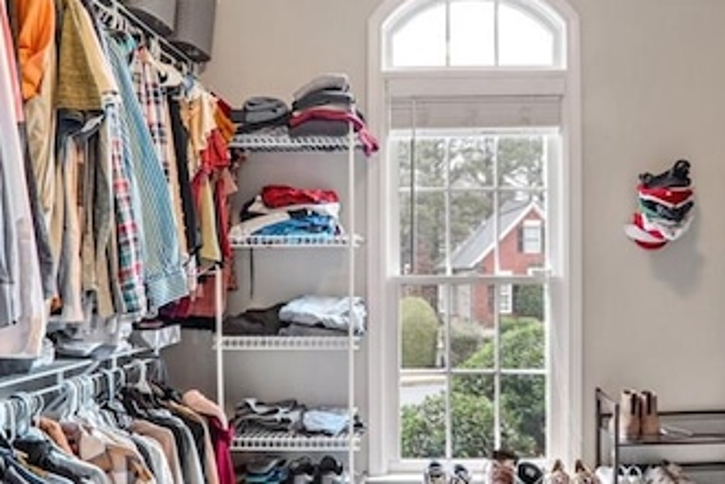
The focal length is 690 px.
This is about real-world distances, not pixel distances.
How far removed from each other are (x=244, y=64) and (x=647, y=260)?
69.4 inches

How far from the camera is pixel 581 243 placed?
8.69 ft

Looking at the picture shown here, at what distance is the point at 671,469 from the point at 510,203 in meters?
1.17

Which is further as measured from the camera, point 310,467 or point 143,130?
point 310,467

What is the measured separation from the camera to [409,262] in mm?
2798

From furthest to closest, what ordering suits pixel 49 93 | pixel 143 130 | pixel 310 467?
pixel 310 467 → pixel 143 130 → pixel 49 93

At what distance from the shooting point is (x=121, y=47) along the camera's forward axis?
1918 mm

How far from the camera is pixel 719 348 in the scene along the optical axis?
8.48 ft

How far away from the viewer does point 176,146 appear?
7.02 feet

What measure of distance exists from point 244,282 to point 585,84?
156cm

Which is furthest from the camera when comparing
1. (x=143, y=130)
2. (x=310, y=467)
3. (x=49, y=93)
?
(x=310, y=467)

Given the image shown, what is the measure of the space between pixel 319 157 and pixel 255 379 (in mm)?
914

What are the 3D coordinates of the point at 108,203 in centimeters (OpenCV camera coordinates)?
(-54, -8, 153)

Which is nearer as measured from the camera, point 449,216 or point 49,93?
point 49,93

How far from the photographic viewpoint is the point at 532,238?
276 centimetres

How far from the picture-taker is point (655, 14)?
2.67m

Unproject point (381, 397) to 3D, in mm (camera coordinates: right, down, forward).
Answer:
(81, 620, 2736)

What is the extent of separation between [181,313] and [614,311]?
1626mm

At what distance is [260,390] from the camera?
276 centimetres

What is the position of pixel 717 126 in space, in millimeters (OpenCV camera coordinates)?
(1389, -449, 2619)

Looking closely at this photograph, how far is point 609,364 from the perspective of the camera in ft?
8.62

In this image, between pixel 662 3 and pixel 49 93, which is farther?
pixel 662 3

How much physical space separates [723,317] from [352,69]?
68.9 inches
